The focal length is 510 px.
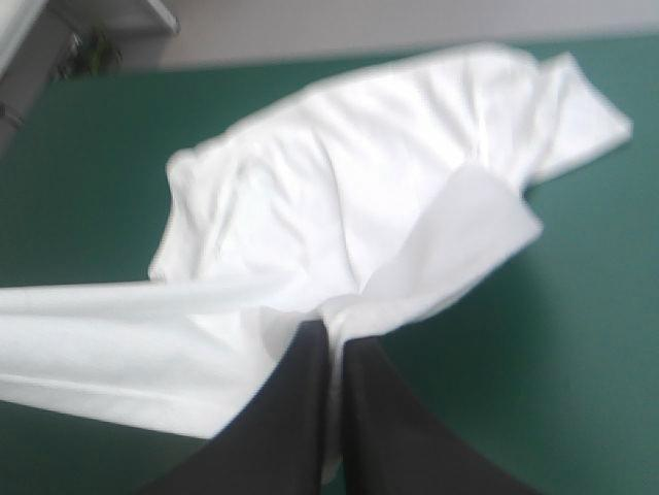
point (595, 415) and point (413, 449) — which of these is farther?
point (595, 415)

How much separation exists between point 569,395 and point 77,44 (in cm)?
252.3

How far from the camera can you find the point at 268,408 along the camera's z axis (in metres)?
0.081

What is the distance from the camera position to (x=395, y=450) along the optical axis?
70 millimetres

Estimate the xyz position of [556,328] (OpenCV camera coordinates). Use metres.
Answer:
(0.178, 0.082, 0.401)

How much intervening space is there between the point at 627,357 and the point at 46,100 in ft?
2.945

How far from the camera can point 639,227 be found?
0.412m

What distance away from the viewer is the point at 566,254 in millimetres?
423

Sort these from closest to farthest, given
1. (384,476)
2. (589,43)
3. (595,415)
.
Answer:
(384,476) → (595,415) → (589,43)

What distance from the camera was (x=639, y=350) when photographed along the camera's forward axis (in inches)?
14.79

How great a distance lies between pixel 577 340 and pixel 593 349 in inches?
0.48

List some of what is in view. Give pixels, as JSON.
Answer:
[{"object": "T-shirt", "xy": [360, 206]}]

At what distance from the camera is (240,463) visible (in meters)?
0.066

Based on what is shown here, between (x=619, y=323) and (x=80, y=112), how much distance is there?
0.780m

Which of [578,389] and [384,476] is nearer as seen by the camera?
[384,476]

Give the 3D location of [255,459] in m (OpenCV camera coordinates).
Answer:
(-0.009, 0.031, 0.067)

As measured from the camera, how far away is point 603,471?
0.348 metres

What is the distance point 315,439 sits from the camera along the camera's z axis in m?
0.076
